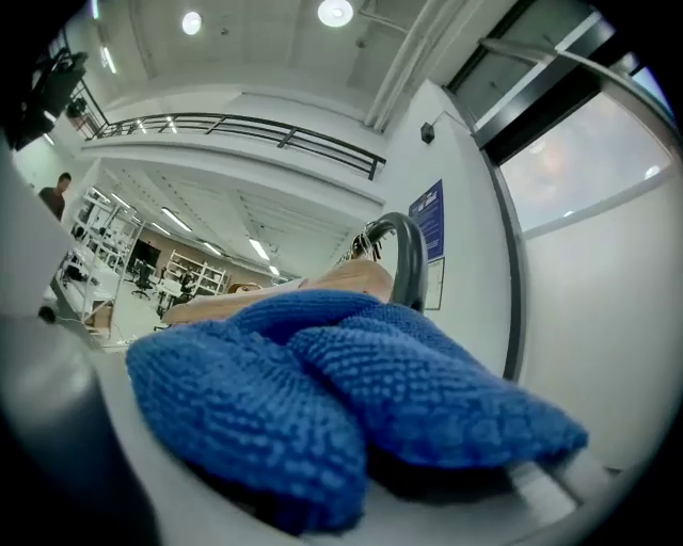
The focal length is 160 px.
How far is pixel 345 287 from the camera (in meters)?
0.192

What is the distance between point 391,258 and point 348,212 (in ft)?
2.454

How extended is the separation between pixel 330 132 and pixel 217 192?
7.015ft

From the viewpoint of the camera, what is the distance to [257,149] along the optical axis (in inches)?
53.91

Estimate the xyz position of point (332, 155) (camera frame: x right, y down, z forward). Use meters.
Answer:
(-0.127, -1.618, 1.976)

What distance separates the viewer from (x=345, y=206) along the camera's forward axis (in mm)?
1544

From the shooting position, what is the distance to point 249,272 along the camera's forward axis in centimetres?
573.1

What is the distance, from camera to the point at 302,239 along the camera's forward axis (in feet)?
10.097

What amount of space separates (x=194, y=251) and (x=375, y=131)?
746.2cm

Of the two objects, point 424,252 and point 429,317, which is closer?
point 424,252

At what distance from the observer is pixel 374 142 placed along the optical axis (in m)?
2.381

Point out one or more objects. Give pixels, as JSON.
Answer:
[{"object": "cloth", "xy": [343, 405]}]

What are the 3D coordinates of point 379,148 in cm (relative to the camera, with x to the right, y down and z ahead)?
(65.2, -210.4, 235.8)

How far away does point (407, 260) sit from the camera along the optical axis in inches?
5.04

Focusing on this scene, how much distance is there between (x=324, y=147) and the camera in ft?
6.470

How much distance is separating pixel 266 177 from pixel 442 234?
5.379 ft

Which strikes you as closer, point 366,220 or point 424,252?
point 424,252

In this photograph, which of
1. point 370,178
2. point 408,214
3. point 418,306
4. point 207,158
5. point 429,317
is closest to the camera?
point 418,306
